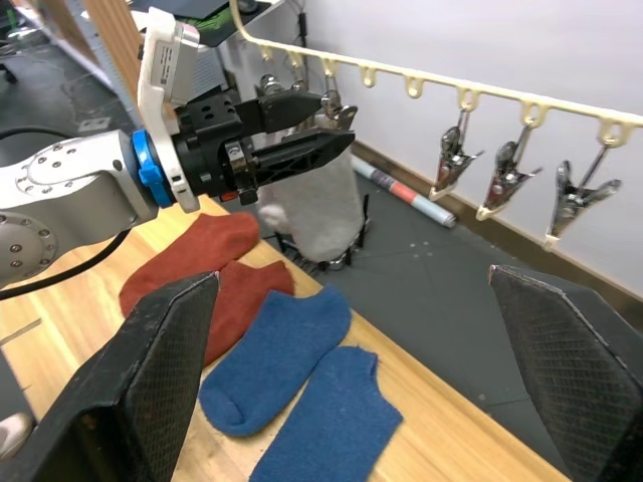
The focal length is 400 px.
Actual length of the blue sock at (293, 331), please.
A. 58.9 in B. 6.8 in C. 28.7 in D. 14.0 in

B

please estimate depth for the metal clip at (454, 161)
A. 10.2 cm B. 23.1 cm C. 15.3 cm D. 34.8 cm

B

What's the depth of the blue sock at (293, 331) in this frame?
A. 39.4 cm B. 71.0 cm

A

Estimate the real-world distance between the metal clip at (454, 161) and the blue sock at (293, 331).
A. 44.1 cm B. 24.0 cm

B

